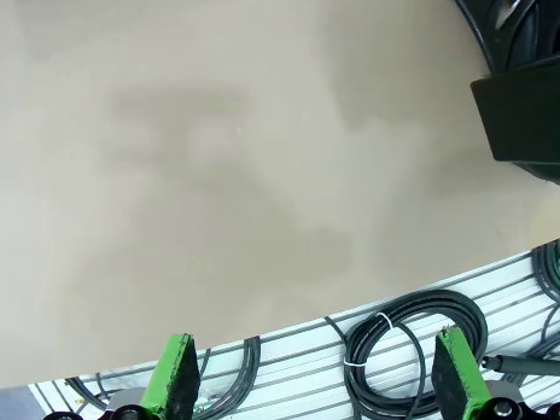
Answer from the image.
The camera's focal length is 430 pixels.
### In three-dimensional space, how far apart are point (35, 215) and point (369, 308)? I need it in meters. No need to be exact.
0.34m

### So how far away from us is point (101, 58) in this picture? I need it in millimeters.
245mm

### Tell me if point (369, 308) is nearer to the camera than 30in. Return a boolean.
True

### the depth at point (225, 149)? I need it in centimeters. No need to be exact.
27cm

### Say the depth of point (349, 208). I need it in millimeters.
282mm

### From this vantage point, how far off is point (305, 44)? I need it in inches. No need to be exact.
10in

